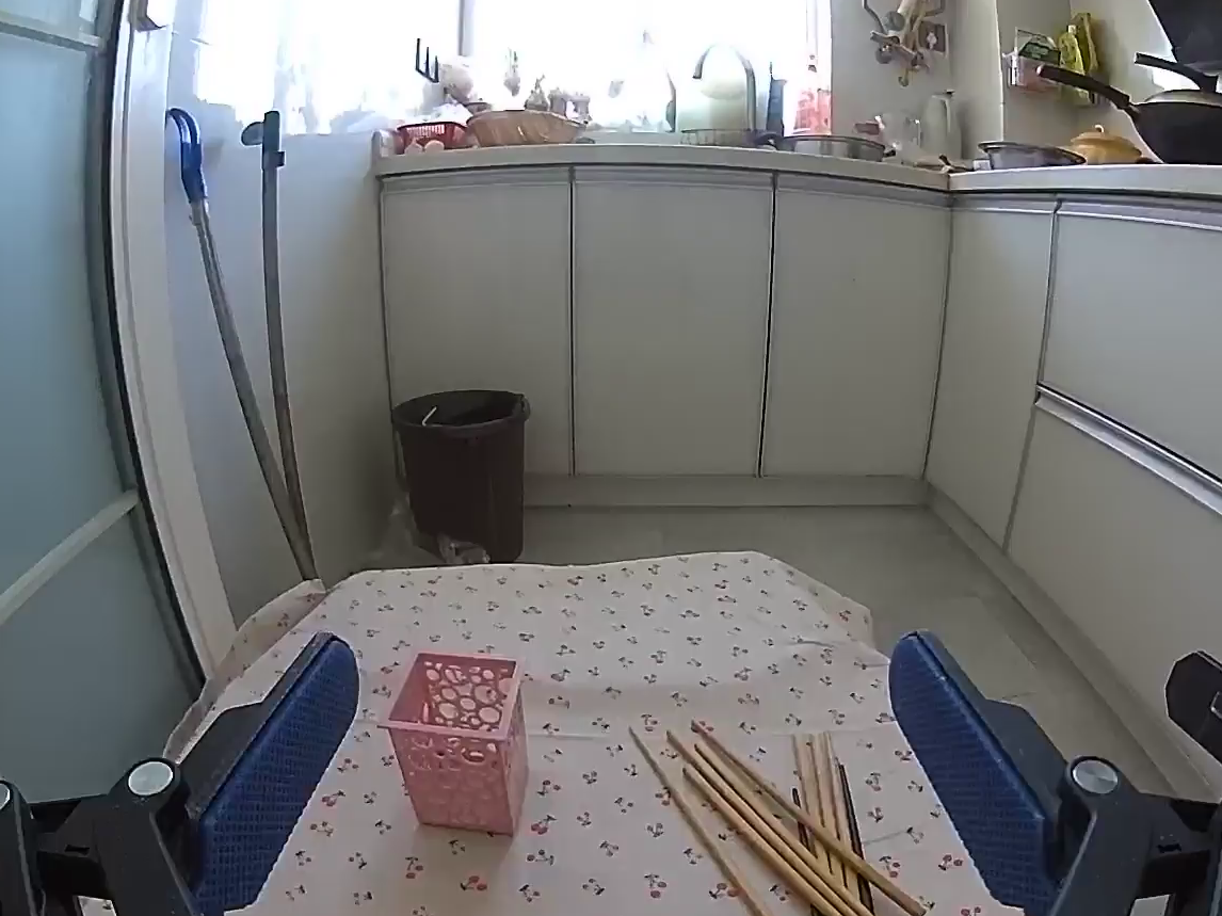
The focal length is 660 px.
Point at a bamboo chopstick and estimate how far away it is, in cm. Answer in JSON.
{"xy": [754, 904], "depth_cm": 31.9}
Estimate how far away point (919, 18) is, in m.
1.47
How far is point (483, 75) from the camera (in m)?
1.67
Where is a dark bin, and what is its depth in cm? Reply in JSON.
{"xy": [464, 442], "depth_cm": 110.4}
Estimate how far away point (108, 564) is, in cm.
38.7
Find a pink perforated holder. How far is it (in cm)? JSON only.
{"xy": [446, 778], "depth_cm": 35.9}
